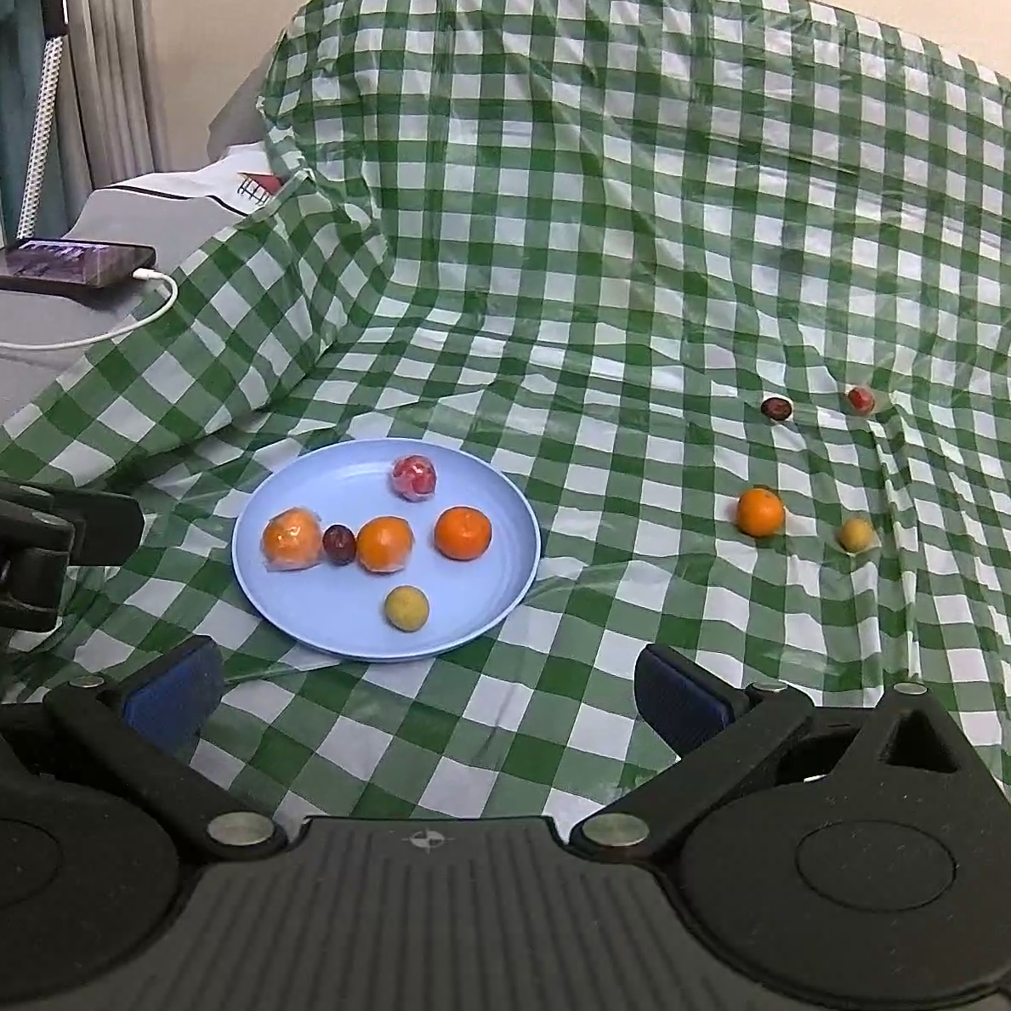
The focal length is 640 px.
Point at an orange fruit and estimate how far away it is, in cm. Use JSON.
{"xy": [461, 530], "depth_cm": 41.6}
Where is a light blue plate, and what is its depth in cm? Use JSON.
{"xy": [329, 607], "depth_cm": 39.1}
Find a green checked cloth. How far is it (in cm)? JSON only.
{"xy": [579, 212], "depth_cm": 64.7}
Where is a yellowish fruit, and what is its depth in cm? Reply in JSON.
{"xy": [404, 607], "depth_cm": 37.2}
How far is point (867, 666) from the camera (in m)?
0.33
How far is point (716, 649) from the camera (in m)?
0.36
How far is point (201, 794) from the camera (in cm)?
6.2
